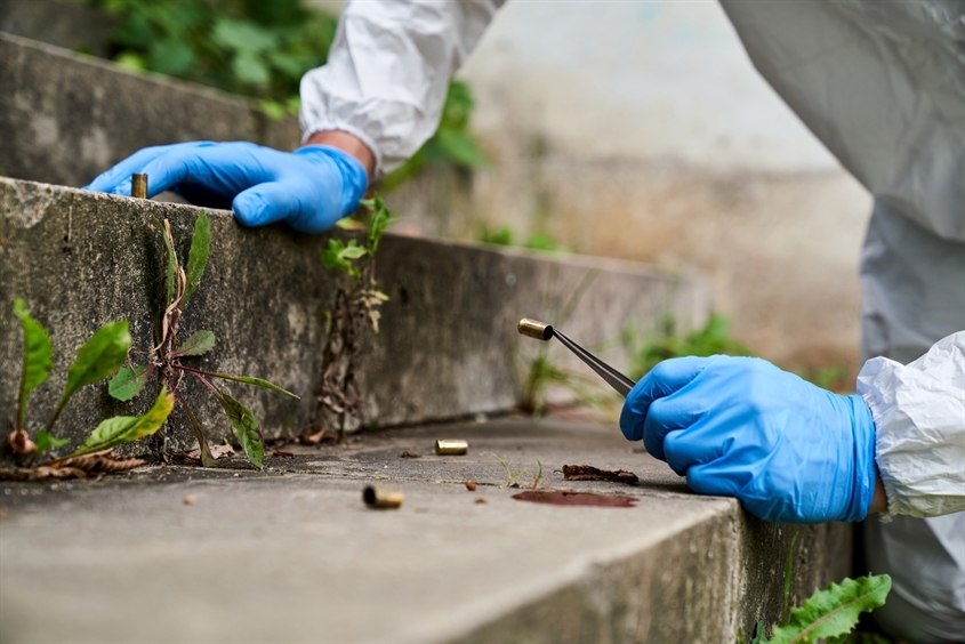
Next, the distance between the blue nitrile glove at (x=250, y=180) and the small plant in crack at (x=191, y=347). Tell me briefly.
Close to 0.138 metres.

Estimate the actual length of the small plant in crack at (x=191, y=347). Tell me briefly.
0.127 metres, roughly.

